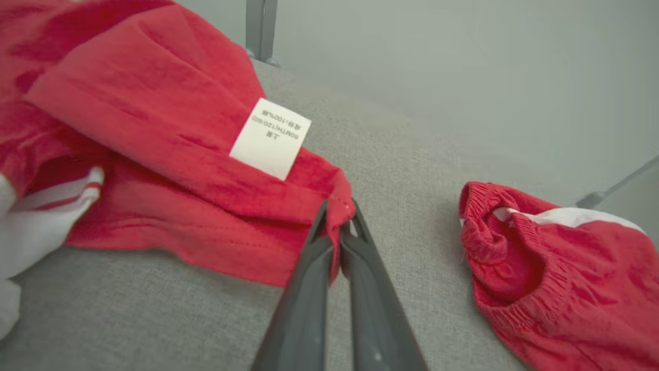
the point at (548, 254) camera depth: 0.163 m
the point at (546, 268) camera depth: 0.153 m
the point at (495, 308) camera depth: 0.158 m
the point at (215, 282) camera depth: 0.145 m
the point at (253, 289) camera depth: 0.147 m
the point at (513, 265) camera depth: 0.184 m
